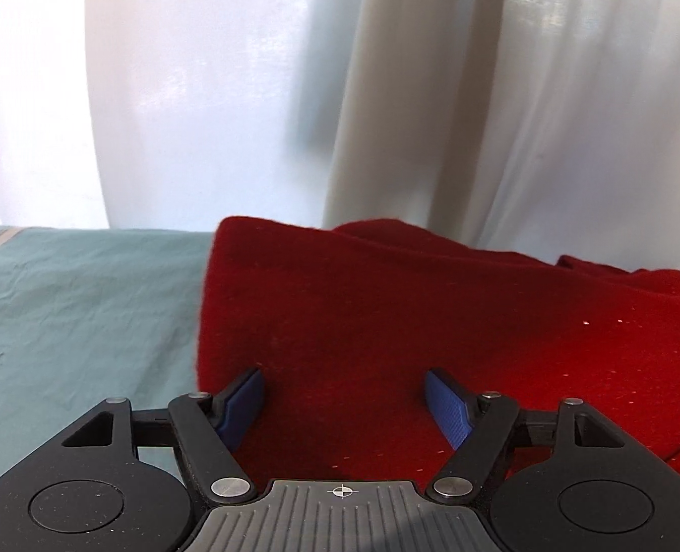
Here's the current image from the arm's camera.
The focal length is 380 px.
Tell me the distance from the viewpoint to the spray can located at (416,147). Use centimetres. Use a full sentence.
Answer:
I can't answer that: there isn't a spray can in the photo.
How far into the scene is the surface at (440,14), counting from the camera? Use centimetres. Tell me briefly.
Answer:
The scene depth at the surface at (440,14) is 22.3 cm.
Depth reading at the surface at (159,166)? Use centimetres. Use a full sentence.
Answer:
The z-distance from the camera to the surface at (159,166) is 29.4 cm.
